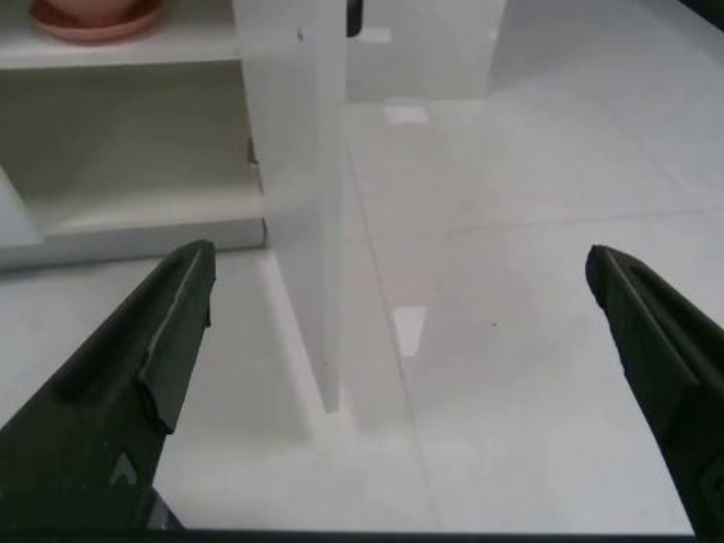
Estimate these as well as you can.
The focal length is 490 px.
the spot at [472, 169] range from camera: 1187 mm
farther one between the spot at [276, 495] and the spot at [558, 213]: The spot at [558, 213]
extra camera distance the spot at [441, 106] compared to the spot at [611, 519]: 657 mm
